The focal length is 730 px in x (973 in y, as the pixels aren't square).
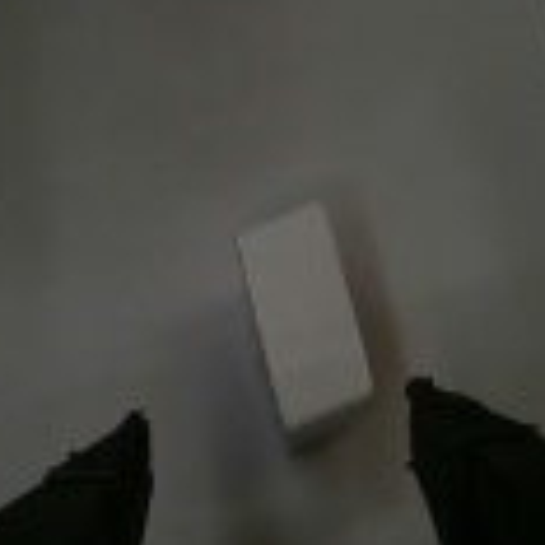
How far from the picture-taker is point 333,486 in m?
0.169

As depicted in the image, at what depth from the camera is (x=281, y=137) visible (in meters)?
0.190

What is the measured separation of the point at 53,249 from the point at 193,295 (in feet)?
0.121

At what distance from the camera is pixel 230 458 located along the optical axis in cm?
17.1

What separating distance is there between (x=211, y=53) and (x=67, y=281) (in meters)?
0.059

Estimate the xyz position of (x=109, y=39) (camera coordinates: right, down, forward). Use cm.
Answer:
(-4.4, -4.7, 19.7)

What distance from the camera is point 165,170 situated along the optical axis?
0.188m

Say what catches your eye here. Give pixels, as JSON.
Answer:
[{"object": "small white block", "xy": [300, 323]}]

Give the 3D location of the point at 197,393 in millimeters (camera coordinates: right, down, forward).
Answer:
(-18, 22, 175)

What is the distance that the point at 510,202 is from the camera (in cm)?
18.5

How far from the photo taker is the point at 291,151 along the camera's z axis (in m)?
0.189

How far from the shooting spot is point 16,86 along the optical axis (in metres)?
0.195

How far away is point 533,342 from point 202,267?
0.082 m

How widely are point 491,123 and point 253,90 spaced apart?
0.202ft

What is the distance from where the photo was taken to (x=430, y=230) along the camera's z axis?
183mm
